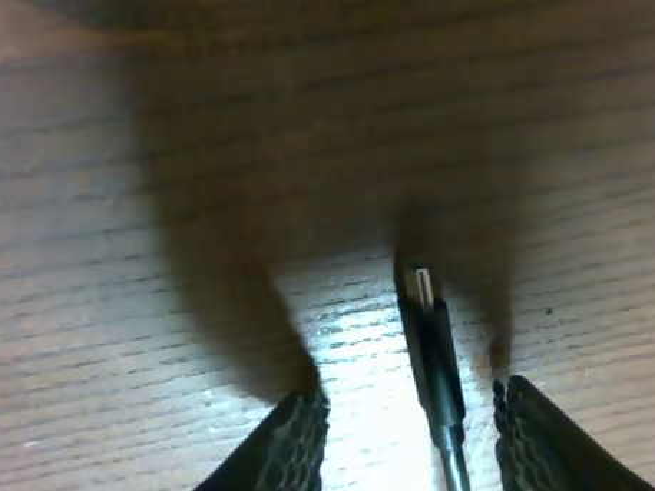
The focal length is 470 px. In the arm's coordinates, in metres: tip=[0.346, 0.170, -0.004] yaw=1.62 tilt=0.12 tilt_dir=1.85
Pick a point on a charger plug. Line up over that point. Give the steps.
Charger plug: pixel (430, 344)
Going straight down, the gripper lands at: (391, 404)
Offset right in the picture ~ 0.007 m
Offset up in the picture ~ 0.021 m
Picture right, in the arm's axes = (cos(yaw), sin(yaw)) = (cos(1.62), sin(1.62)) = (-0.049, 0.999)
Picture up, in the arm's axes = (-sin(yaw), cos(yaw)) = (-0.999, -0.049)
Move = offset right * picture right + offset up * picture up = 0.007 * (-0.049, 0.999) + 0.021 * (-0.999, -0.049) = (-0.021, 0.006) m
Goal = tip + move = (0.346, 0.170) + (-0.021, 0.006) = (0.325, 0.176) m
Length of the move = sqrt((-0.021)**2 + 0.006**2) = 0.022 m
Lined up before moving (within 0.02 m)? 0.022 >= 0.02, so no
